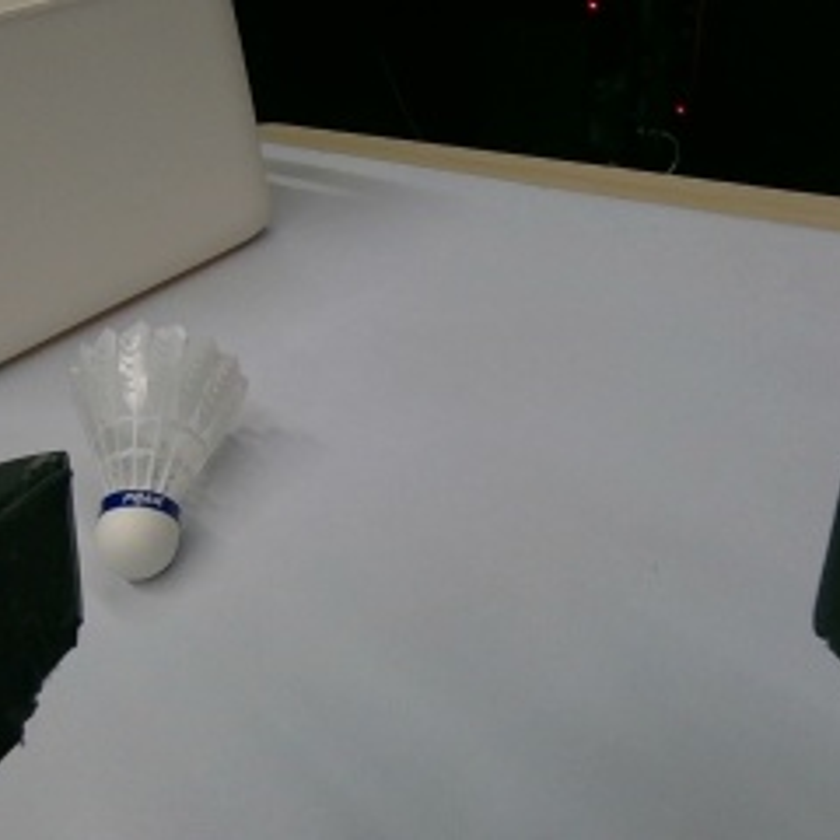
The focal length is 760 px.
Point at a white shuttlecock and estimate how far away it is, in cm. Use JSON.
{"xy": [155, 383], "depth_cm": 25.3}
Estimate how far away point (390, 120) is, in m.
1.614
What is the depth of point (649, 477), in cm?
24.4
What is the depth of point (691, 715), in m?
0.178
